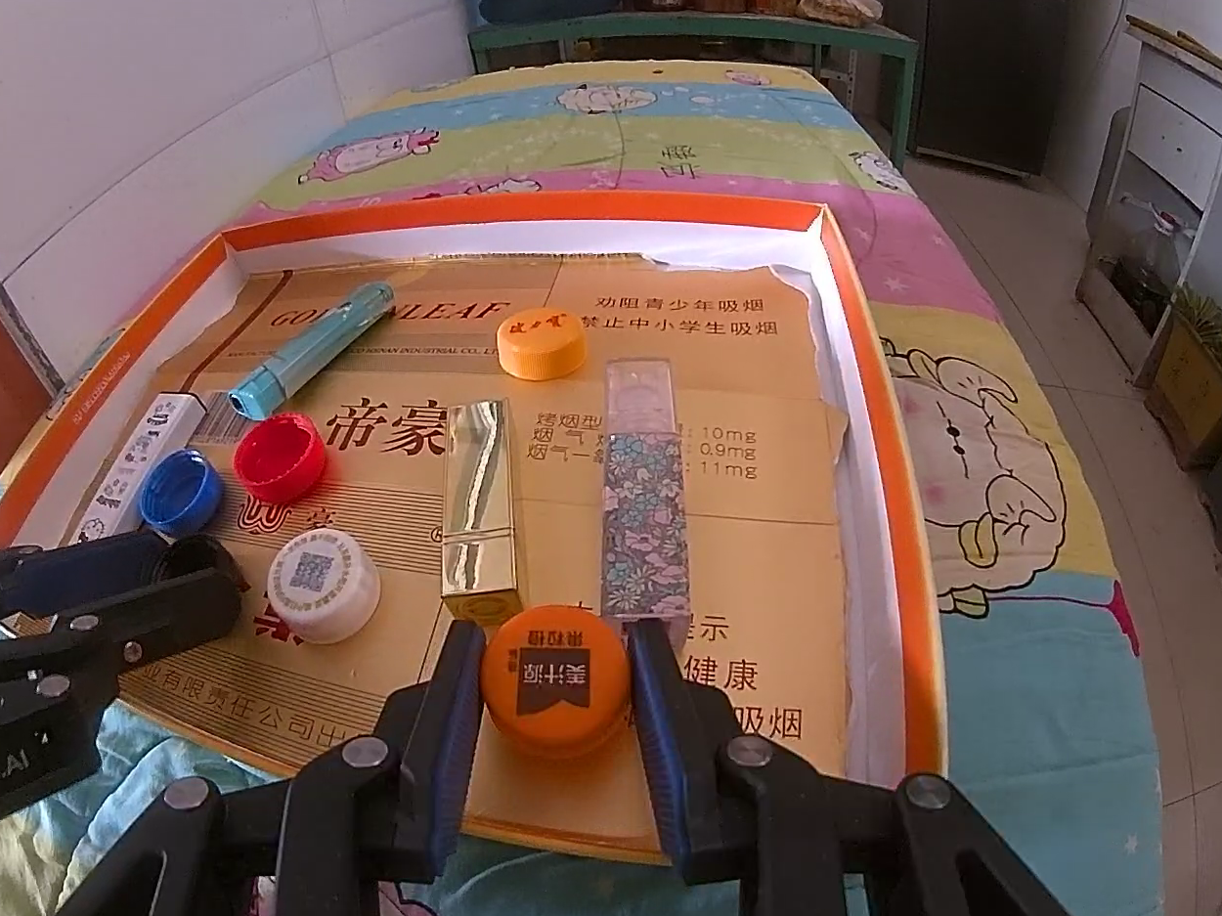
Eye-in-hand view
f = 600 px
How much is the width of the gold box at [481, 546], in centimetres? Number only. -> 1.9
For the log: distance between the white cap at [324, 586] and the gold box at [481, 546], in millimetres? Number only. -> 43
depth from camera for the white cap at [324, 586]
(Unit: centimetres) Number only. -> 14.1
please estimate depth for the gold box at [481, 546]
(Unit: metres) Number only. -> 0.137
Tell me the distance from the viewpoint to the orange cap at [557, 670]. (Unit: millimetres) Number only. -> 109
